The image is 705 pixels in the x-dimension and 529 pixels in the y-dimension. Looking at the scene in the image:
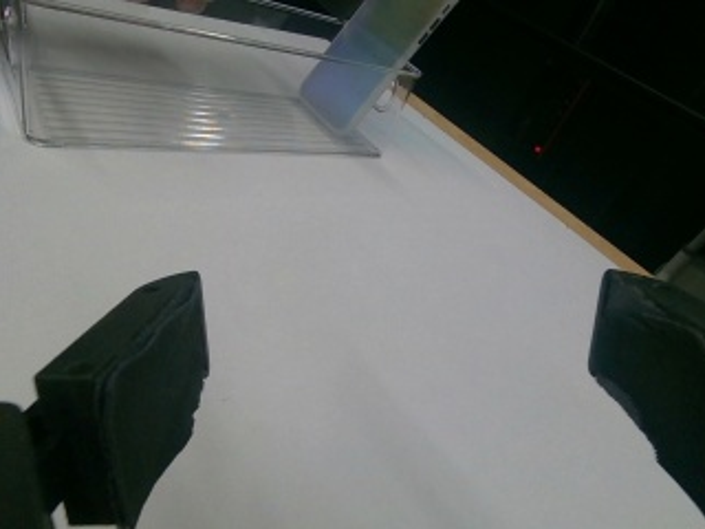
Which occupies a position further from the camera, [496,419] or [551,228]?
[551,228]

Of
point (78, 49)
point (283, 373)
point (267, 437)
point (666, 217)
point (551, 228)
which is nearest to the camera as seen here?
point (267, 437)

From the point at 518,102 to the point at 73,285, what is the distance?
60.05 inches

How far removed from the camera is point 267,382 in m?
0.191

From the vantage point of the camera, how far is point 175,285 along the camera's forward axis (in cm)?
8.7

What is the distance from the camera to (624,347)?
86mm

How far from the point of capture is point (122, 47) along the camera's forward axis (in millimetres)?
370

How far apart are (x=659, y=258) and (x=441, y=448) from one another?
1.630 metres

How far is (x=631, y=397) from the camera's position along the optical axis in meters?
0.085

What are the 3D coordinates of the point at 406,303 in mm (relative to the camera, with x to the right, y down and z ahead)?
(30, 21, 262)

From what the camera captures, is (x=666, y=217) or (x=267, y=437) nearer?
(x=267, y=437)

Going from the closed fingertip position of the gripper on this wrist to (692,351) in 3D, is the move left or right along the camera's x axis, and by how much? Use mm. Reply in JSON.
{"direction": "right", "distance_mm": 41}

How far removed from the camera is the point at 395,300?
261 mm

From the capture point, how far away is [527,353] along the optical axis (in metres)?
0.268

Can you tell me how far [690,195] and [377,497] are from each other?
5.447 feet

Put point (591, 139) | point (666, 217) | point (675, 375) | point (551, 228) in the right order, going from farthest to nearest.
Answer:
point (591, 139) > point (666, 217) > point (551, 228) > point (675, 375)

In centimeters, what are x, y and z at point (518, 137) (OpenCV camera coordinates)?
(60.1, -45.8, 171.9)

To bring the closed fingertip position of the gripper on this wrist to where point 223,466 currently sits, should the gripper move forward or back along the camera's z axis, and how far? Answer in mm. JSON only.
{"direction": "forward", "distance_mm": 47}

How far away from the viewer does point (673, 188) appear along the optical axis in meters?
1.490

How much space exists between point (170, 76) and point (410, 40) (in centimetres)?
18.5

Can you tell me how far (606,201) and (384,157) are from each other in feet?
4.944

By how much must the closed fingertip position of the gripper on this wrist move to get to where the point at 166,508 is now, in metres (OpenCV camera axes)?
(-0.066, 0.067, 0.031)

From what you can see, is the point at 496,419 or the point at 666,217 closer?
the point at 496,419

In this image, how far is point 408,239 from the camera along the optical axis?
0.315 m

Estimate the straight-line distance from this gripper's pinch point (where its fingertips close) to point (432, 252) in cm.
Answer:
20.5

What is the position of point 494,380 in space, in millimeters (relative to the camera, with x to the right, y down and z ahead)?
(72, 58, 240)

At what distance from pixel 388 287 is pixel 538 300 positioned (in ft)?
0.379
